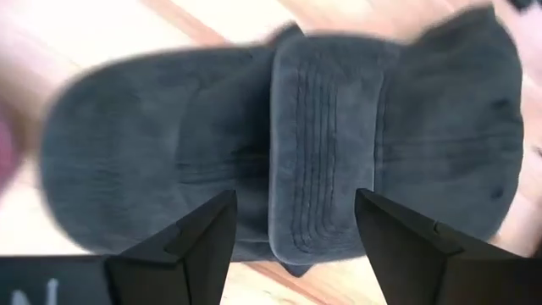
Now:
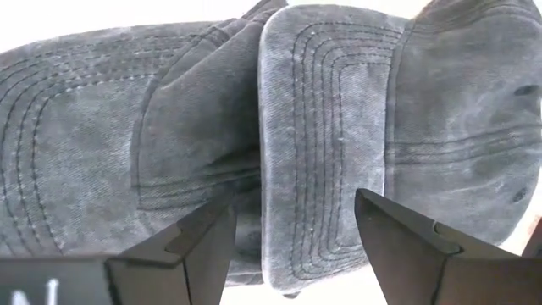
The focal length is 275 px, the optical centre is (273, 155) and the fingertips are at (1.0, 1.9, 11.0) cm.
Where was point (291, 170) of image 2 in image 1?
[293, 158]
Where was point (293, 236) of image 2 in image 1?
[293, 209]
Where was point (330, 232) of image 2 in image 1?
[324, 211]
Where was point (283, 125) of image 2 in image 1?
[287, 123]
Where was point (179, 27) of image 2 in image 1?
[216, 51]
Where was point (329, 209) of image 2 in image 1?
[324, 191]
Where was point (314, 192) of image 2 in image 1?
[311, 176]
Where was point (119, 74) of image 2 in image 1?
[172, 83]
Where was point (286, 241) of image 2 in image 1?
[288, 213]
